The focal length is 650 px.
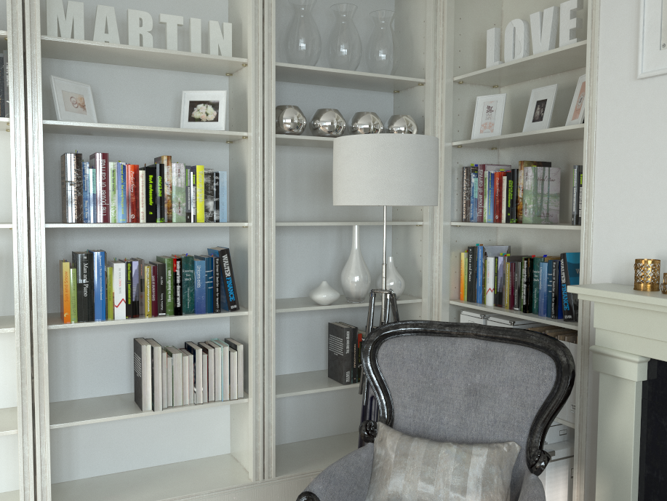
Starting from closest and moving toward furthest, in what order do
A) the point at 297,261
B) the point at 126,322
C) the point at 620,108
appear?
the point at 620,108
the point at 126,322
the point at 297,261

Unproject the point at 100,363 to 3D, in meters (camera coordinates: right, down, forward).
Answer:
(-1.09, 0.53, 2.98)

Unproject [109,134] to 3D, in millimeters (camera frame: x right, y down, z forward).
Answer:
(-1001, -518, 2860)

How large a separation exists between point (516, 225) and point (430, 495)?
1.33 metres

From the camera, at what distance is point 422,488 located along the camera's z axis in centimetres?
214

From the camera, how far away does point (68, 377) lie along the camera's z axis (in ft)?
9.58

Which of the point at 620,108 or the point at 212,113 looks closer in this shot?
the point at 620,108

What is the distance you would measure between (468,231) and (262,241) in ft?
3.76

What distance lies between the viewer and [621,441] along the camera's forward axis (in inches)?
88.4

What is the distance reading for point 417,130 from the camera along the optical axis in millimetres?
3336

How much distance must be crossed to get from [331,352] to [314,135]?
3.65 ft

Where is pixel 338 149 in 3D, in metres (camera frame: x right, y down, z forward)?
(0.02, -0.40, 2.55)

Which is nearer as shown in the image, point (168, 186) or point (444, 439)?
point (444, 439)

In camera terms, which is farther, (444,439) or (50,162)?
(50,162)

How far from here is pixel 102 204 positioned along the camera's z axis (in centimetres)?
267

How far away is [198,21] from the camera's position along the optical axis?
2.89m

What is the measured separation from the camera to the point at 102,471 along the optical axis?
3015mm

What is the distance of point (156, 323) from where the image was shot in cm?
310

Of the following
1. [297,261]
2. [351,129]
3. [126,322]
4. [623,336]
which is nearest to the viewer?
[623,336]

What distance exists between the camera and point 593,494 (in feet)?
8.33

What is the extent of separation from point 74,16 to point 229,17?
30.7 inches

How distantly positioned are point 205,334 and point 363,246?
3.29 feet

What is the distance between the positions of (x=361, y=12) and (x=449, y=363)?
2.06 metres
